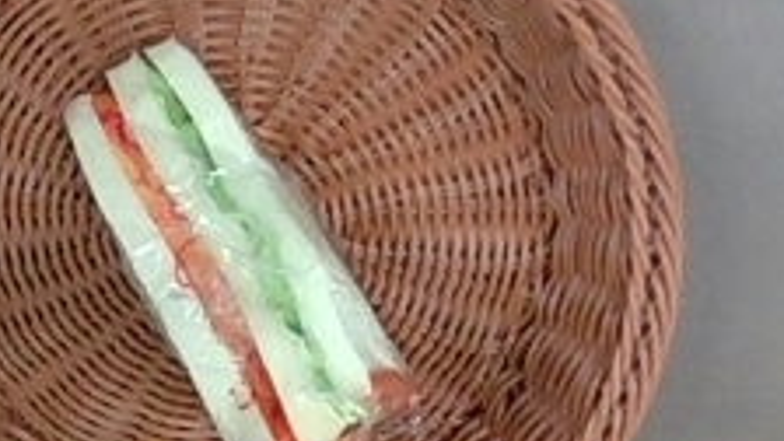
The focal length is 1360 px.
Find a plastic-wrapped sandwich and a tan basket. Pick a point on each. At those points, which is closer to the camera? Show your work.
Plastic-wrapped sandwich: pixel (281, 348), depth ≈ 37.2 cm
Tan basket: pixel (400, 19), depth ≈ 45.0 cm
Compare the depths: 37.2 < 45.0
Closer: plastic-wrapped sandwich
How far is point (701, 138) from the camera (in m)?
0.47
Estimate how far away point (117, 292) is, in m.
0.47
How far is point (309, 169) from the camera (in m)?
0.46
